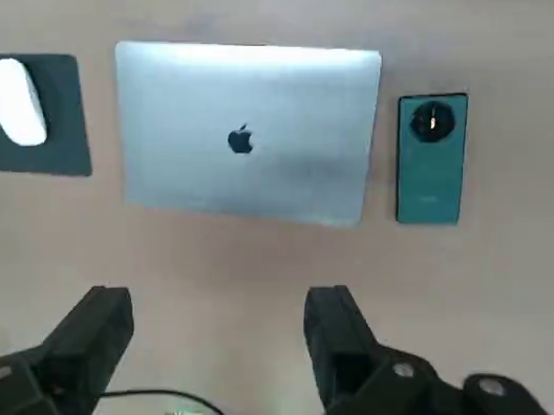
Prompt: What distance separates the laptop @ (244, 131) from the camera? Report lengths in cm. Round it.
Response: about 49 centimeters

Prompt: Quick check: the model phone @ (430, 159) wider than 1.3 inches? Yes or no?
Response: yes

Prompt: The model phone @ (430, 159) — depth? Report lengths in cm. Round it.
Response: about 46 centimeters

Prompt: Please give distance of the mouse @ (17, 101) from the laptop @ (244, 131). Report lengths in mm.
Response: about 292 millimeters

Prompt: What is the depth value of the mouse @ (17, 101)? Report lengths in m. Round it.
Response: about 0.51 meters

